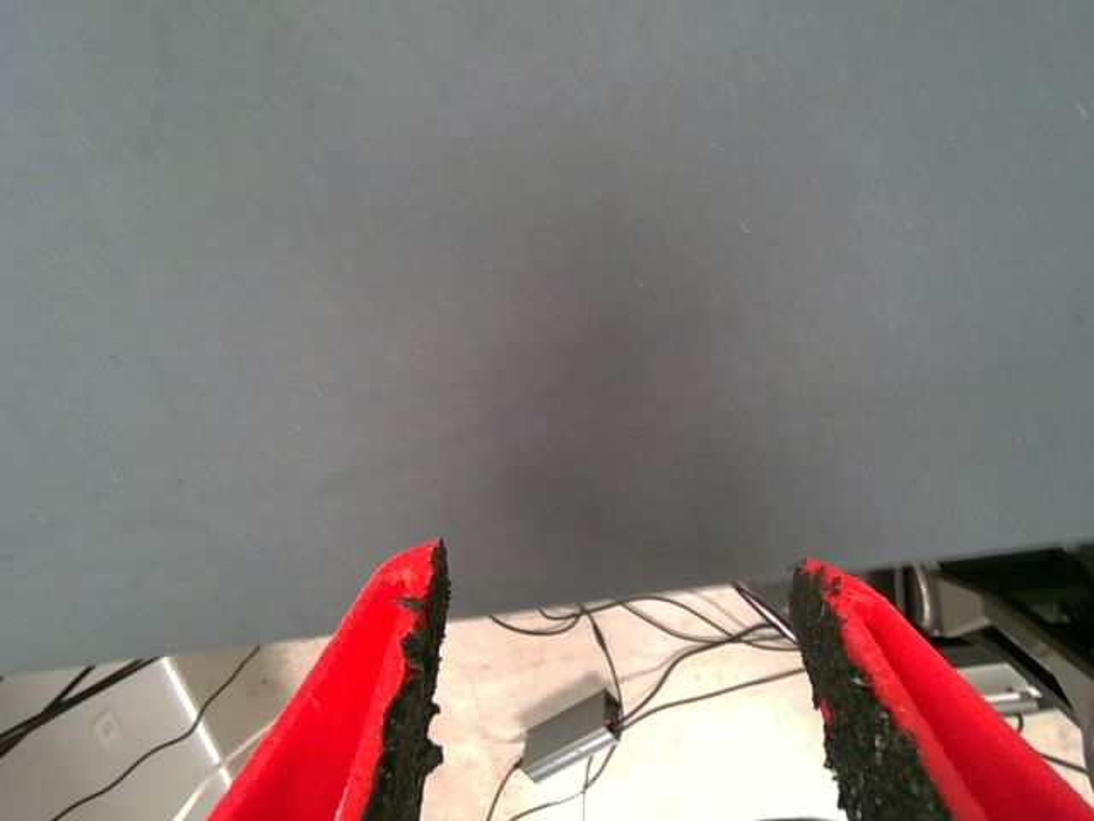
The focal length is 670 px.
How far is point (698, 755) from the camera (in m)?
1.507
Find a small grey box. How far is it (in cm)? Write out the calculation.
Location: (570, 738)
Opposite edges: (519, 764), (621, 709)
Size in pixels = sqrt((621 - 519)^2 + (764 - 709)^2) = 116 px
True size: about 25.1 cm
Distance = focal length * true size / size in pixels = 670 * 25.1 / 116 = 145.0 cm
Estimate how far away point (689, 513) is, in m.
0.201
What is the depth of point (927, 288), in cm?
17.4
